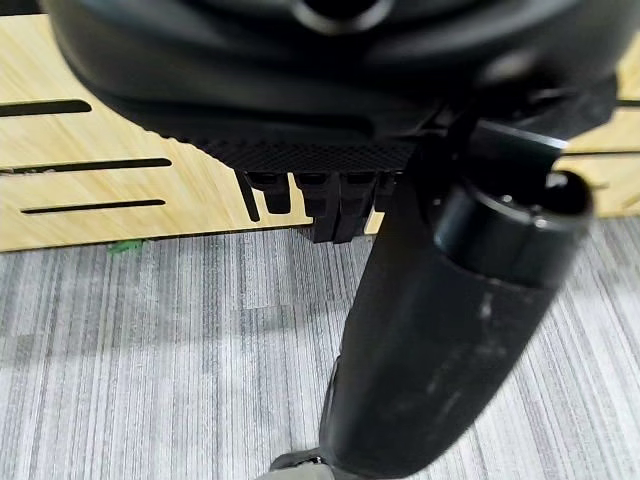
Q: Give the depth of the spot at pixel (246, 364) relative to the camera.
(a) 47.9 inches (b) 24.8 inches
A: b
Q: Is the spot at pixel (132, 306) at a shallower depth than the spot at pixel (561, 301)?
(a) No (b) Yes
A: b
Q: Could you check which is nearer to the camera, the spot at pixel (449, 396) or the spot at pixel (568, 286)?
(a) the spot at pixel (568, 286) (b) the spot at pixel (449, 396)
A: b
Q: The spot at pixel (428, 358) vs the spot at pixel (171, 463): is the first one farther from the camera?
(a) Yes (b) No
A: b
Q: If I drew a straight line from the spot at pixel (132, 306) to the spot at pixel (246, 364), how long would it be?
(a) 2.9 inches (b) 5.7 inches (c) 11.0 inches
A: c
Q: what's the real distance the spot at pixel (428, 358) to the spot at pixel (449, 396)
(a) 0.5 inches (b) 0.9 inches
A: a
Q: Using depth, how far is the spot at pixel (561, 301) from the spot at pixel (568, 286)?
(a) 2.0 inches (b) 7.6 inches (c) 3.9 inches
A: a
